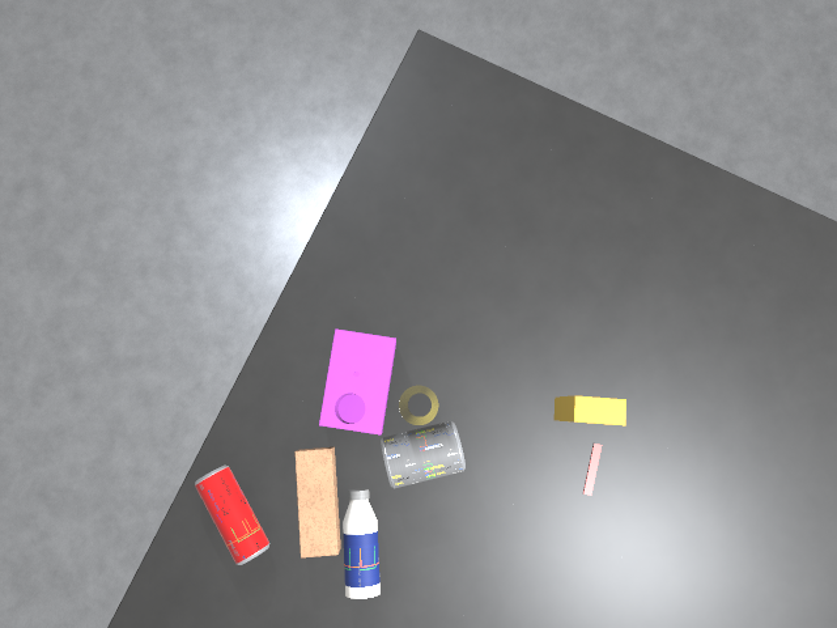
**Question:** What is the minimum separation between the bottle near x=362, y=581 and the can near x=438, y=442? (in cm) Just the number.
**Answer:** 3.2

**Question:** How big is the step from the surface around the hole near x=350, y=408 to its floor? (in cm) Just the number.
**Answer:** 5.6

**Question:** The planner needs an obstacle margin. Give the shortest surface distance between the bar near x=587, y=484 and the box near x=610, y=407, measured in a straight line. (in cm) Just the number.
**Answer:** 2.9

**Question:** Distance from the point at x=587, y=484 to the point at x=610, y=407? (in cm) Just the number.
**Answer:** 16.2

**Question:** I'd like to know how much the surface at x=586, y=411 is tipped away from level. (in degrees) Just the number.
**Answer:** 0

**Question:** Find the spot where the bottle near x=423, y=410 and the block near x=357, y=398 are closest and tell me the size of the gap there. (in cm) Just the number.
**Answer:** 1.8

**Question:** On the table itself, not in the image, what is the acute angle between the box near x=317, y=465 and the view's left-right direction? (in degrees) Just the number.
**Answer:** 85

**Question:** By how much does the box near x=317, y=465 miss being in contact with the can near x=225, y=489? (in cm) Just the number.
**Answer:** 4.6

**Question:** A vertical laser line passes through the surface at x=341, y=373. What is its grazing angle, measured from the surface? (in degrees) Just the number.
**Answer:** 90

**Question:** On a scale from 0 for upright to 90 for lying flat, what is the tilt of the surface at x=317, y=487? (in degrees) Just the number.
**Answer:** 90

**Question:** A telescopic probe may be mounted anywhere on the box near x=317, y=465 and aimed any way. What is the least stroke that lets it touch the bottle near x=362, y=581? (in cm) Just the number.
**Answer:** 0.6

